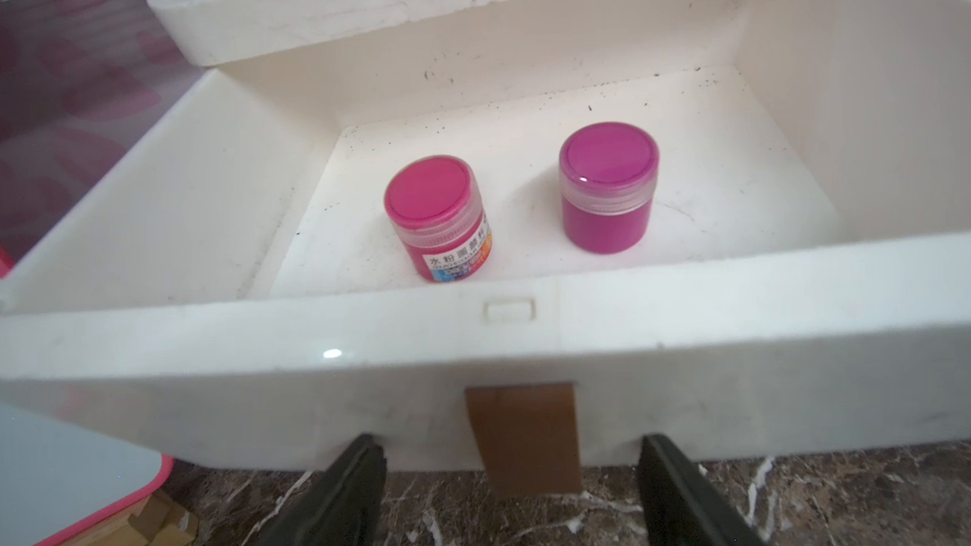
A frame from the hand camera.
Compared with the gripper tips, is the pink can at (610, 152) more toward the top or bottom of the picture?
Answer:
The pink can at (610, 152) is closer to the top edge than the gripper tips.
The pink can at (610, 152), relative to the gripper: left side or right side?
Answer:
right
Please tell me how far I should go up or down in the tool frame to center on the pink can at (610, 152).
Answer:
Go 54 millimeters up.
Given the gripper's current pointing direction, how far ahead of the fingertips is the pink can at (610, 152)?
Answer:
The pink can at (610, 152): 66 millimeters.
